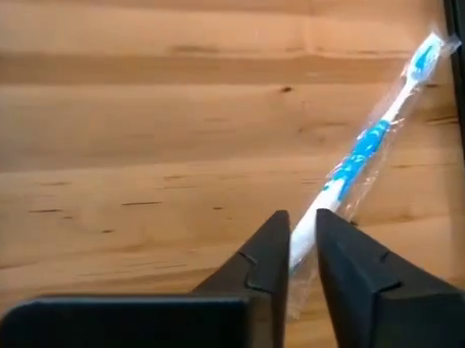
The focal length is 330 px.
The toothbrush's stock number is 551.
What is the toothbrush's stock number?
It's 551
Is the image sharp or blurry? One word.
Blurry
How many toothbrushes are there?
Just one
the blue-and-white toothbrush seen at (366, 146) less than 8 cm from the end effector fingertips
no
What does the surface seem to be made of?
It seems to be made of wood.
